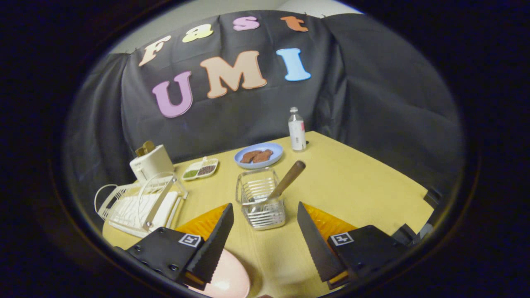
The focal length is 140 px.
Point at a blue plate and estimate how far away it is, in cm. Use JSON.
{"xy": [276, 149], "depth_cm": 57.6}
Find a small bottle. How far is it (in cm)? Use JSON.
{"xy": [297, 129], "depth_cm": 50.8}
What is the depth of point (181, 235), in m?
0.06
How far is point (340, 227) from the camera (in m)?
0.08
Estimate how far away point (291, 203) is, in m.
0.29
